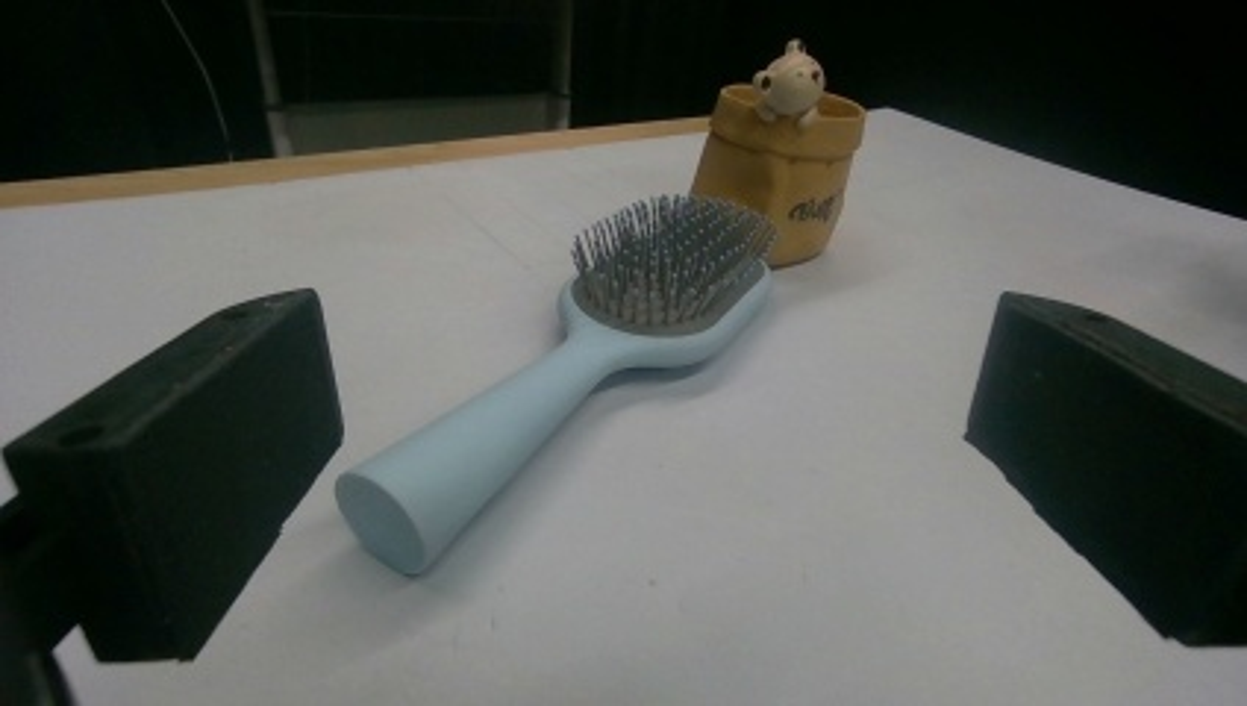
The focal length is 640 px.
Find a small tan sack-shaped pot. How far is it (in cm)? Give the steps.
Location: (777, 163)
Edges: (704, 153), (843, 192)
Apparent size = sqrt((843 - 704)^2 + (192 - 153)^2) = 144 px
Physical size ≈ 7.4 cm
Depth = focal length * physical size / apparent size = 640 * 7.4 / 144 = 32.9 cm
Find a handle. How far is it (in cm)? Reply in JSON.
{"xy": [413, 492], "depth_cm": 15.1}
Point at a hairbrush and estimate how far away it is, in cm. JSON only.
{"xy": [663, 292], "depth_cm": 23.7}
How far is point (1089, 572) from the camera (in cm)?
18.7
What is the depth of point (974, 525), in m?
0.199
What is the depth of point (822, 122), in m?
0.298
